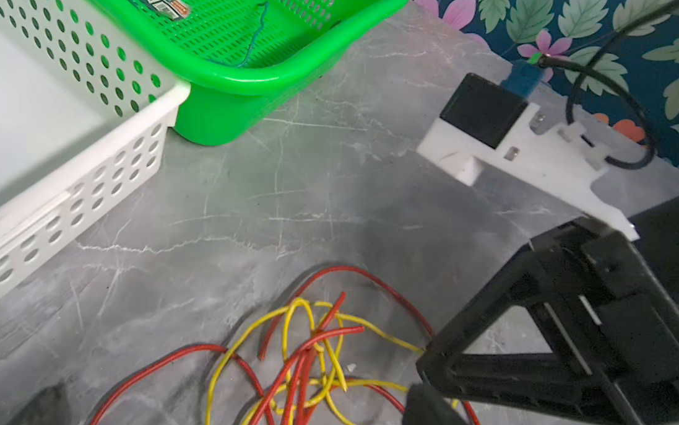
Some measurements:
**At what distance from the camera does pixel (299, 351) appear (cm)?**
25.2

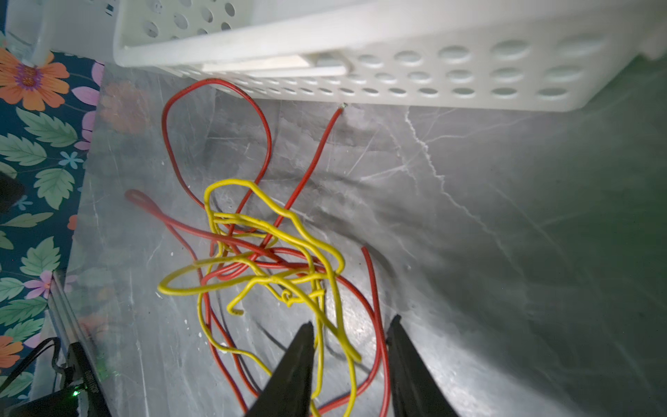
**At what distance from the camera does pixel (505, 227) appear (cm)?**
11.0

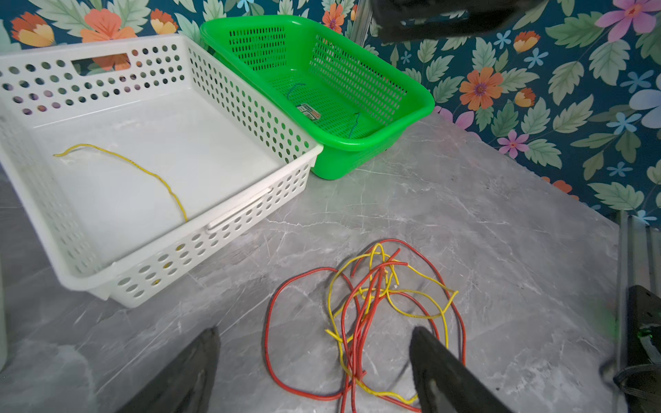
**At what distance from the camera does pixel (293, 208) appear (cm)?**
32.8

